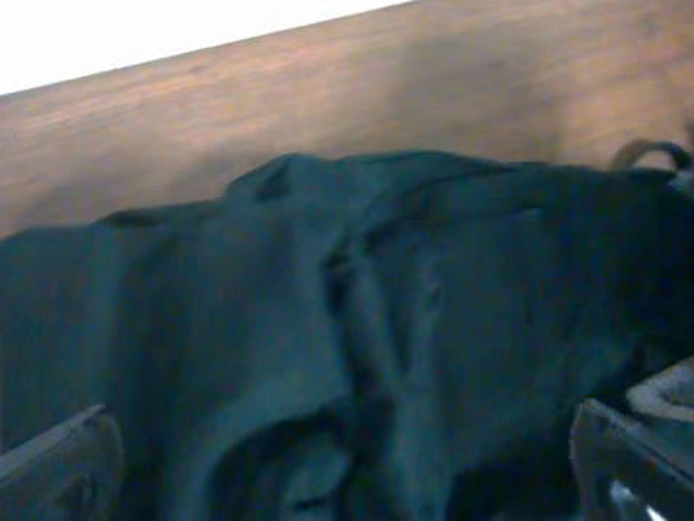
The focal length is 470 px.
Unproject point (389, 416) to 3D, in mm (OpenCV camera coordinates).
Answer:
(21, 77, 233)

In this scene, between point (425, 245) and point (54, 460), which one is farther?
point (425, 245)

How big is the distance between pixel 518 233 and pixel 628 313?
0.262 feet

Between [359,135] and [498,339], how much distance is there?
6.32 inches

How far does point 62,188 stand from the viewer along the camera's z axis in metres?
0.277

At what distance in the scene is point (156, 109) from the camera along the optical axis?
298 millimetres

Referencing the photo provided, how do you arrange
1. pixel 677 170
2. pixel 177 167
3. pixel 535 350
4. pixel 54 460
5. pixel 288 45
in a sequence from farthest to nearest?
1. pixel 677 170
2. pixel 288 45
3. pixel 177 167
4. pixel 535 350
5. pixel 54 460

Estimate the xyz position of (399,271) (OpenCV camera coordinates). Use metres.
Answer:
(0.029, 0.006, 0.259)

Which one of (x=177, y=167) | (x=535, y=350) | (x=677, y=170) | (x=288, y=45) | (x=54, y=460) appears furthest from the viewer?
(x=677, y=170)

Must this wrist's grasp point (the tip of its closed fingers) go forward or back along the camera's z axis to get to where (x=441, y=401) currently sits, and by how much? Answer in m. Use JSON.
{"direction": "forward", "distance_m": 0.153}

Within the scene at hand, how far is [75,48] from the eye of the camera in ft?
0.922

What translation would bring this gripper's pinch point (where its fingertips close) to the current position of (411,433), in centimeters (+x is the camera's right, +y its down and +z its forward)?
(3.2, 5.2, 13.9)

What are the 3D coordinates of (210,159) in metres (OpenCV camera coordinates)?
(-0.086, -0.063, 0.297)

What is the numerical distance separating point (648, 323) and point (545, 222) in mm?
84

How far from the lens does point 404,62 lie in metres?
0.339

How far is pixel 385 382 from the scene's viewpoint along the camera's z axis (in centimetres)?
23.7

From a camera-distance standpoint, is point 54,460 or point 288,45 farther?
point 288,45

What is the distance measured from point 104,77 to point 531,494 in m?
0.353

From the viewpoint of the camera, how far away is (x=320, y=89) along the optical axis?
322 mm

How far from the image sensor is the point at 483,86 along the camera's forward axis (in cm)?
34.7

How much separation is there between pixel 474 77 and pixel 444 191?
0.411 ft

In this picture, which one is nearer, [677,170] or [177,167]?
[177,167]

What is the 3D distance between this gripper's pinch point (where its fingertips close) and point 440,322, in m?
0.170

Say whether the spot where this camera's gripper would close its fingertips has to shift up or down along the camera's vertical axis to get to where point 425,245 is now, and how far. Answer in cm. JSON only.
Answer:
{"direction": "up", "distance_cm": 4.2}

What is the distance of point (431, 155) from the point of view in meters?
0.287

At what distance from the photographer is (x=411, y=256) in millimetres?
262

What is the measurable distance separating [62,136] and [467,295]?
0.849ft
